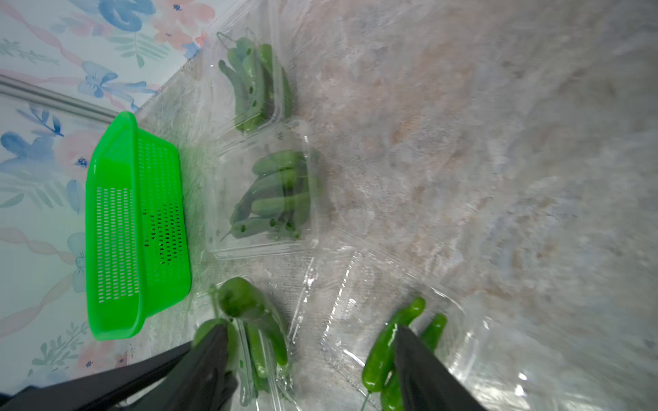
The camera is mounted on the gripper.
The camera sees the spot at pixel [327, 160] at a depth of 11 inches.
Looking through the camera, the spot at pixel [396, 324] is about 9 inches away.
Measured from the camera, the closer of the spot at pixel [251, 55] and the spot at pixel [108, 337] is the spot at pixel [251, 55].
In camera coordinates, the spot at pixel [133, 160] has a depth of 15 inches.
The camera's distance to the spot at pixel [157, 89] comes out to 24 inches.
